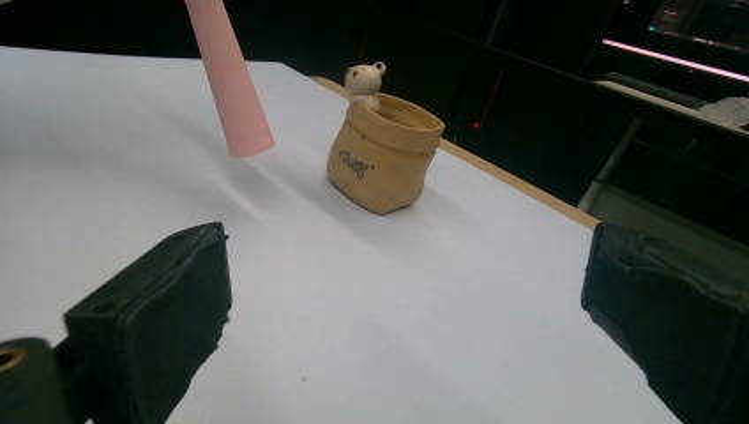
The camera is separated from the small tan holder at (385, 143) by 28 cm.
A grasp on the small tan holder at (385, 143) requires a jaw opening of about 8 cm.
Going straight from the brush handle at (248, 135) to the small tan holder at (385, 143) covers 10 cm.
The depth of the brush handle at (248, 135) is 24 cm.
